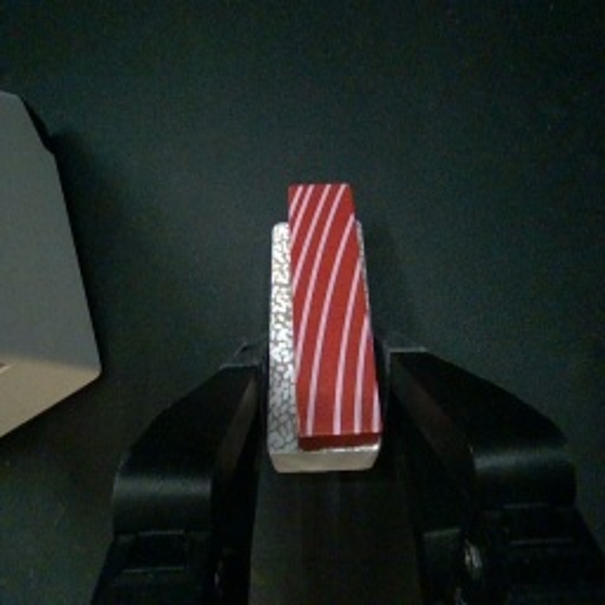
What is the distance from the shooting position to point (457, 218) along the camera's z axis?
15.8cm

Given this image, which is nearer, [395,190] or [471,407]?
[471,407]

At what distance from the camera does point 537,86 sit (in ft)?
0.541

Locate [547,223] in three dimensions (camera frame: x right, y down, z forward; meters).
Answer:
(0.101, -0.024, 0.154)

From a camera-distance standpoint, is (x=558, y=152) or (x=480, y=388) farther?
(x=558, y=152)

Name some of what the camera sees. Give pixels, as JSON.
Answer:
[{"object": "salmon sushi", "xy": [322, 320]}]

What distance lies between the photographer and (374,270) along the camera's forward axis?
0.158 meters

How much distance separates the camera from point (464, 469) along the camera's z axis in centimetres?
7.6

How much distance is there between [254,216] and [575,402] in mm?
142

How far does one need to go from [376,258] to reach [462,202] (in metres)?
0.041

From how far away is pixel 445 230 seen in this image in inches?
6.22

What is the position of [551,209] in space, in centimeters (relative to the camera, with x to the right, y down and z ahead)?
(10.4, -2.9, 15.4)

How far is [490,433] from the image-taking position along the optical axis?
2.96 inches

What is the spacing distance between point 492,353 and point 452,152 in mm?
68

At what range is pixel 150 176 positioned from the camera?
0.594ft

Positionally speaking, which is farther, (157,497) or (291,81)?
(291,81)

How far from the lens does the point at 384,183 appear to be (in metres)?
0.165

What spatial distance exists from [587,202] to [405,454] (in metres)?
0.115
